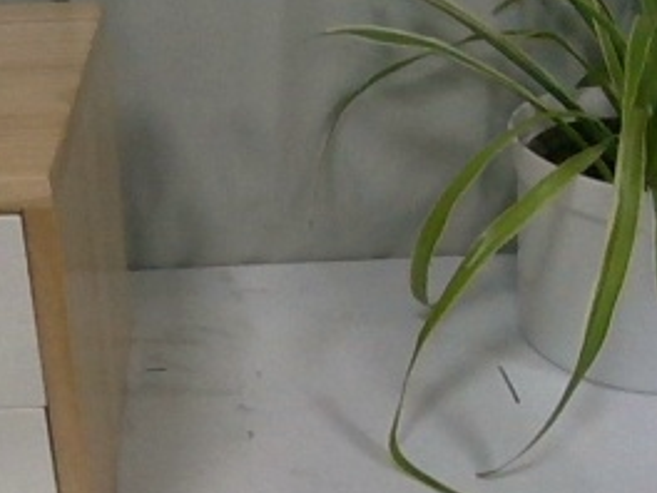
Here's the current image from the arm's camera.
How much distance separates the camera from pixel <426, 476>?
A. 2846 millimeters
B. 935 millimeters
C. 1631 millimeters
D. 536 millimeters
D

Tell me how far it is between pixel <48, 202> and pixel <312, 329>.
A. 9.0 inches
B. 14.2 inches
B

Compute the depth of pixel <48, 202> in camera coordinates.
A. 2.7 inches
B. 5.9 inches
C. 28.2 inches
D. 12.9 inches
D

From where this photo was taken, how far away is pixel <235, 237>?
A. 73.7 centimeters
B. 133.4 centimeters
A

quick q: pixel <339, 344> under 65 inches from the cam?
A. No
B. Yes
B

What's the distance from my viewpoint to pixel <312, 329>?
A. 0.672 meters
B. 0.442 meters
A

